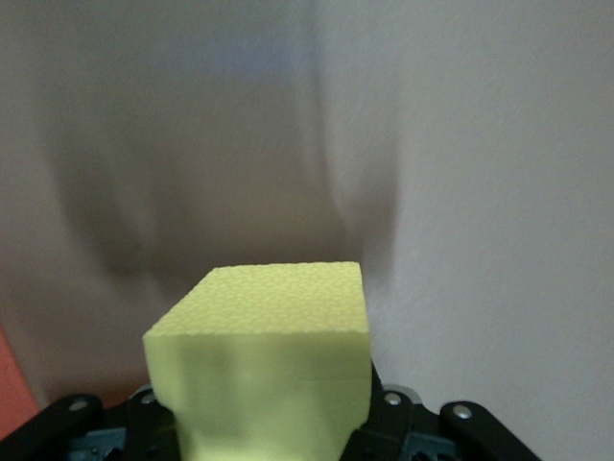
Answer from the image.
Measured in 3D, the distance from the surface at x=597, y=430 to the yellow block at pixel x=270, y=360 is 207 millimeters.
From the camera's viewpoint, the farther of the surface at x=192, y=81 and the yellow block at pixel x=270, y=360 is the surface at x=192, y=81.
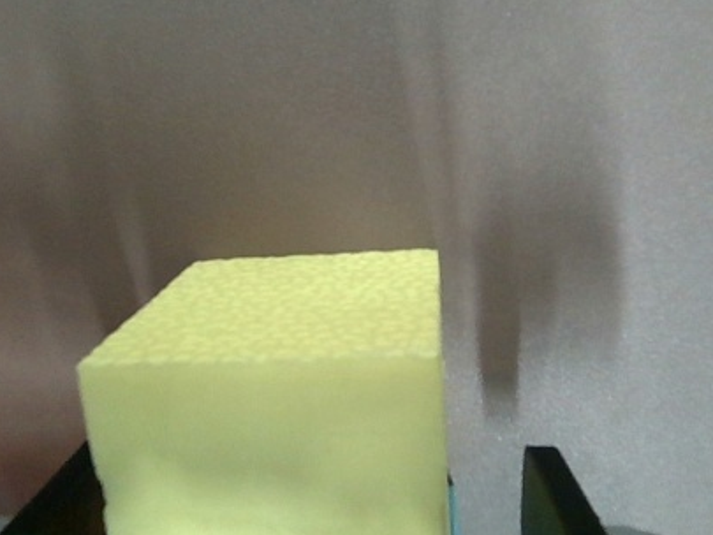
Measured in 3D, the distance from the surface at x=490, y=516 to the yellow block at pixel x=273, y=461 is 88 millimeters.
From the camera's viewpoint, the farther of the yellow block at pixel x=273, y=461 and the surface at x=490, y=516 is the surface at x=490, y=516.
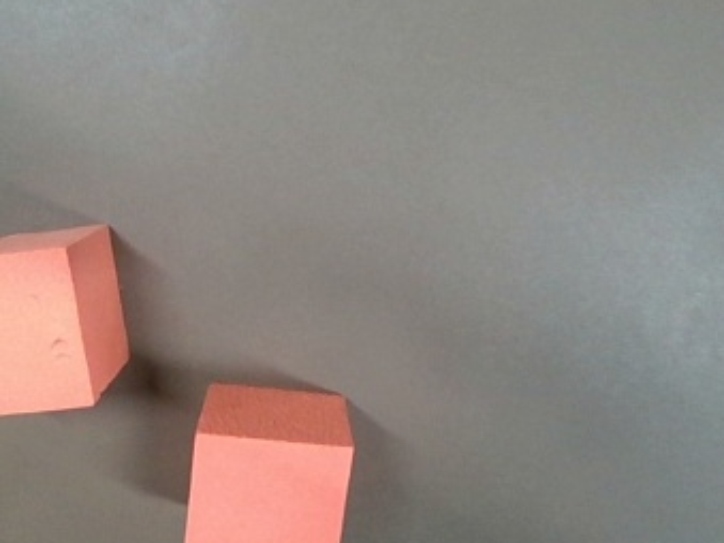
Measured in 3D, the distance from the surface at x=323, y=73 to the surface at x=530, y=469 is 196 millimeters.
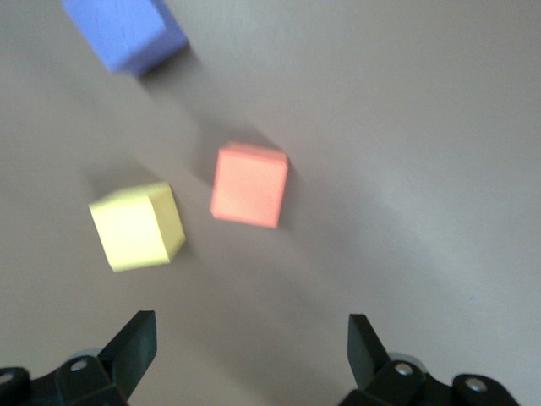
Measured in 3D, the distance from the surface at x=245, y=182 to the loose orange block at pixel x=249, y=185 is 5 millimeters.
